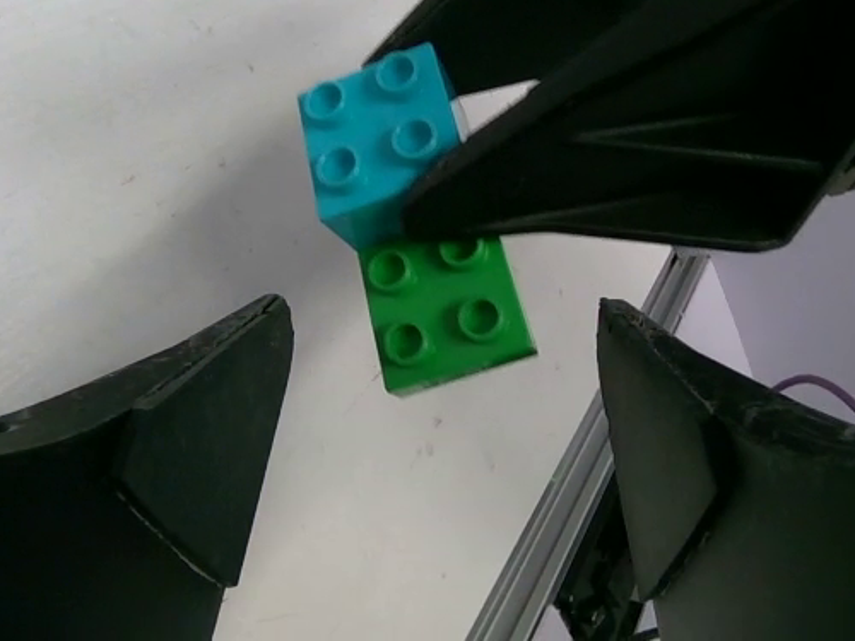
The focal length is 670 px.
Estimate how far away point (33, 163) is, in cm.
22.9
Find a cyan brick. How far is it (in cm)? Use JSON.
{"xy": [378, 123], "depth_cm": 13.7}
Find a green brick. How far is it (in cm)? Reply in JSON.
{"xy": [447, 315], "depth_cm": 13.5}
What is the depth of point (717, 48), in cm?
11.0
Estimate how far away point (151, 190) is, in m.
0.260
